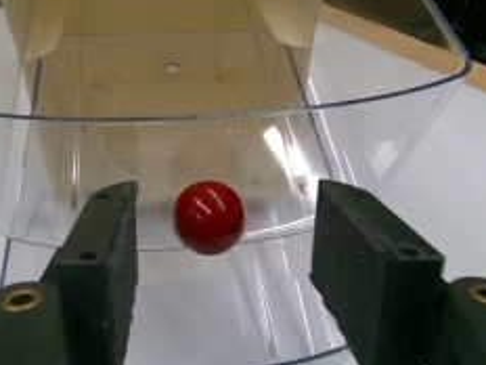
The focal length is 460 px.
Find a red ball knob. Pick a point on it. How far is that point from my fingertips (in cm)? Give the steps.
Where the fingertips would meet: at (223, 210), depth ≈ 11.2 cm
Red ball knob: at (206, 217), depth ≈ 10.8 cm
Forward = object depth - fingertip depth = 10.8 - 11.2 = -0.4 cm
Right of the fingertips ≈ -0.4 cm
Down from the fingertips ≈ 0.1 cm
Distance = √(forward² + right² + down²) = √((-0.4)² + (-0.4)² + 0.1²) = 0.6 cm
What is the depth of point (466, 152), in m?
0.32
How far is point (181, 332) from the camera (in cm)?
20.7
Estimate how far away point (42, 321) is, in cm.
6.2
